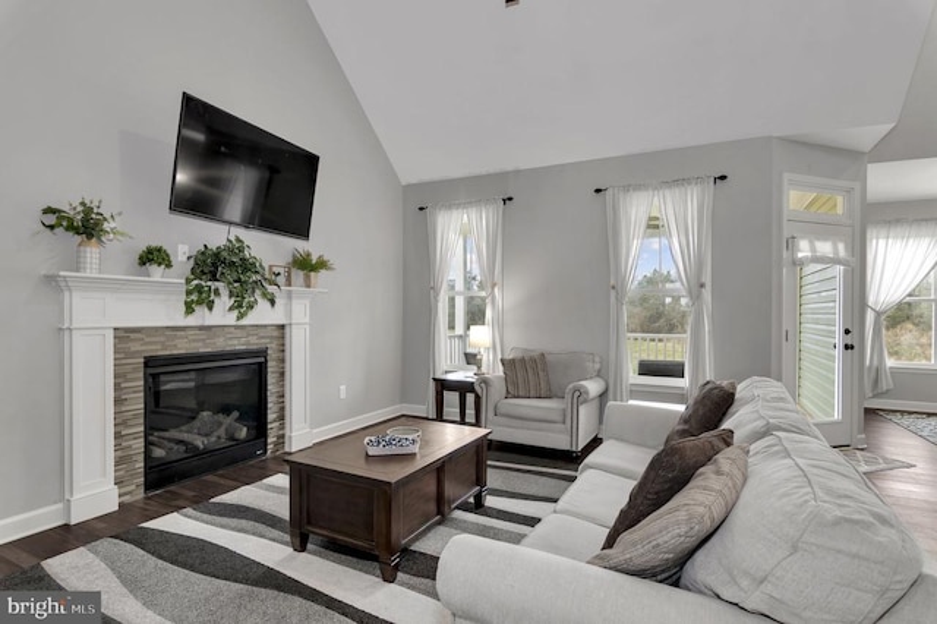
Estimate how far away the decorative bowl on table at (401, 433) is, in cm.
272.5
